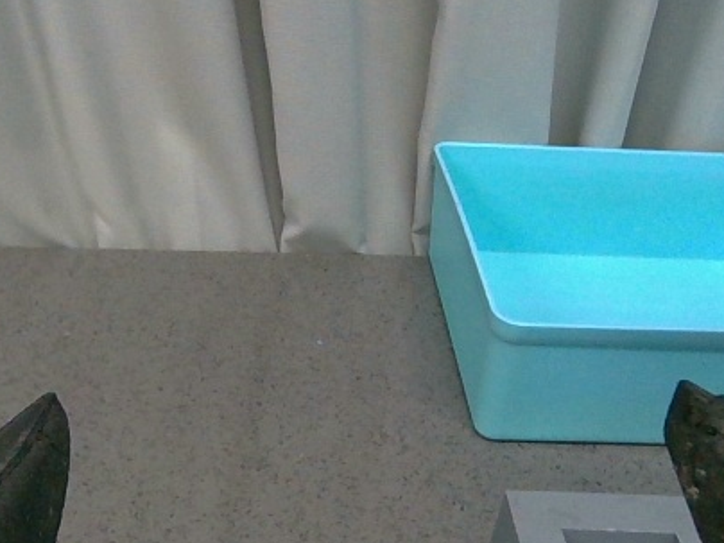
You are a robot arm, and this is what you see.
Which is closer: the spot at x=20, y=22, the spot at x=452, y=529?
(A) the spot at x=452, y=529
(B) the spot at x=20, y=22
(A)
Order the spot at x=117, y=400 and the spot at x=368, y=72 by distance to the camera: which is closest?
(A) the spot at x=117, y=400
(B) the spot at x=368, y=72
(A)
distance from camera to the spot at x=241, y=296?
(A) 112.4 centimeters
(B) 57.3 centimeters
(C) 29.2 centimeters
(B)
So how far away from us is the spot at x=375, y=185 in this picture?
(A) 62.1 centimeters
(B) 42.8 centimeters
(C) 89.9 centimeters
(A)
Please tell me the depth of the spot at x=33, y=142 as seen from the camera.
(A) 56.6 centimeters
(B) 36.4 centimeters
(A)
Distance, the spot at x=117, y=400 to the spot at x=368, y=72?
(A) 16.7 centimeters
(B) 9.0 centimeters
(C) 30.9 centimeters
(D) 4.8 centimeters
(C)
